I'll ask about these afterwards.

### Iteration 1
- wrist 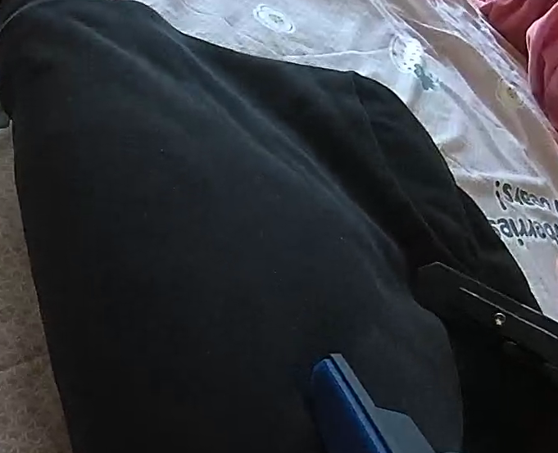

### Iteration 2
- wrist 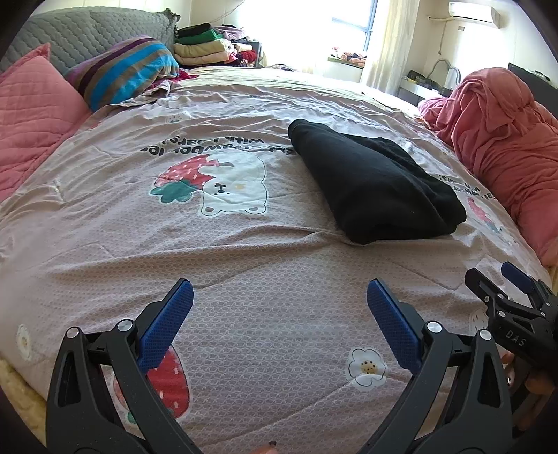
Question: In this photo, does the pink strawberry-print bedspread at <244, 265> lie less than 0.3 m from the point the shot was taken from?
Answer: Yes.

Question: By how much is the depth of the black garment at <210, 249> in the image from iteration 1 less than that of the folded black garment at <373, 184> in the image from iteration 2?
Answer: 0.064 m.

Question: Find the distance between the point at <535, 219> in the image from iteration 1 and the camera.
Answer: 0.390 m.

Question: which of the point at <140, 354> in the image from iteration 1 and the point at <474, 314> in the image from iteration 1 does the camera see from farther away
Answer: The point at <474, 314> in the image from iteration 1.

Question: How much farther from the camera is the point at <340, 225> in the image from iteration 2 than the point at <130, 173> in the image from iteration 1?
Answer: 0.085 m.

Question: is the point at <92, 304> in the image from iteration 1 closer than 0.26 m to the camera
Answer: Yes.

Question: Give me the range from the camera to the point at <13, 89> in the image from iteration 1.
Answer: 0.151 m.

